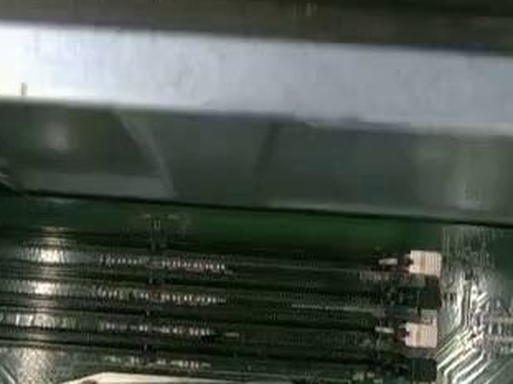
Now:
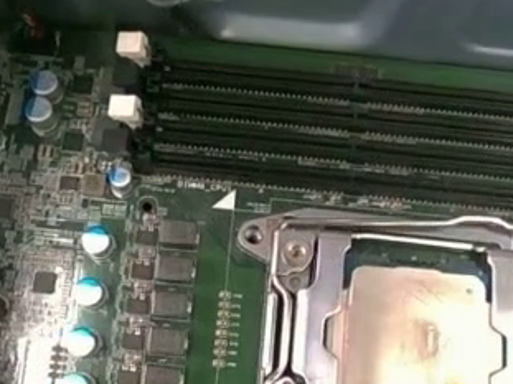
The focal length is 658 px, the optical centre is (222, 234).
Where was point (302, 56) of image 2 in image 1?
[103, 209]
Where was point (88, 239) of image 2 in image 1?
out of view
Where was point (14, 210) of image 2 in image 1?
out of view
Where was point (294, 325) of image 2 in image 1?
out of view
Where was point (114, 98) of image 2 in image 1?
out of view
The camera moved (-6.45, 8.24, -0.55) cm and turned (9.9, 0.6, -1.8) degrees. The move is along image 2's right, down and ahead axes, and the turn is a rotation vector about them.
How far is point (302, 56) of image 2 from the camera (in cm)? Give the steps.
In image 1: (103, 209)
Lens distortion: small
Without the rotation = (103, 209) rotated by (-9.9, -0.6, 1.8) degrees = (94, 319)
Shift in y = 319 − 56 = 263 px
Pixels from centre = 319 − 234 = 85 px
Depth = (focal length × move down − pixels from centre × move ahead) / shift = (658 × 8.24 − 85 × (-0.55)) / 263 = (5421.92 − (-46.75)) / 263 = 5468.67 / 263 = 20.8 cm
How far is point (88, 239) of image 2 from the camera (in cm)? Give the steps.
In image 1: out of view, so can't triangulate
Depth ≈ 18.3 cm
